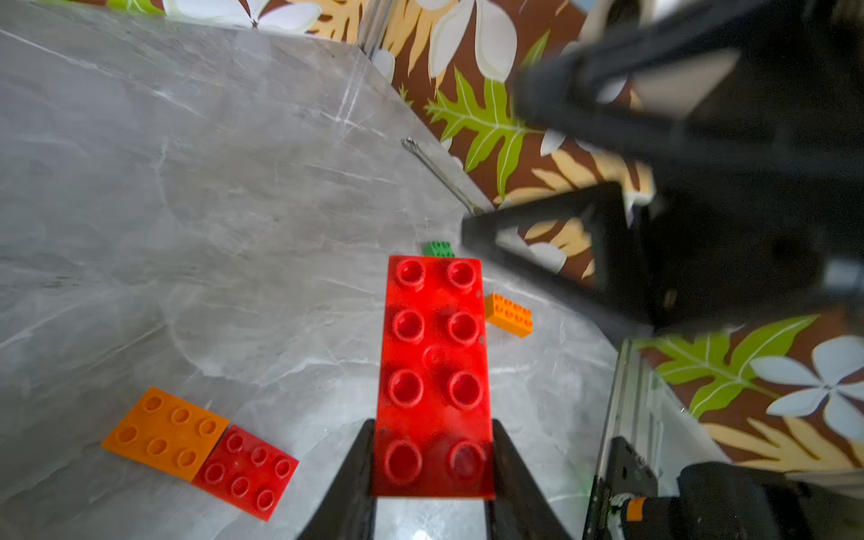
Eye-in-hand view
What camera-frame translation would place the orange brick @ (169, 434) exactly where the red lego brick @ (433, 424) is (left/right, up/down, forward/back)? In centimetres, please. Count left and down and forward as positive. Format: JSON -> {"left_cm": -15.0, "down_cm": -5.1, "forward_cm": -9.4}
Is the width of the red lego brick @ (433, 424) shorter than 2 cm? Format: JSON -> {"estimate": false}
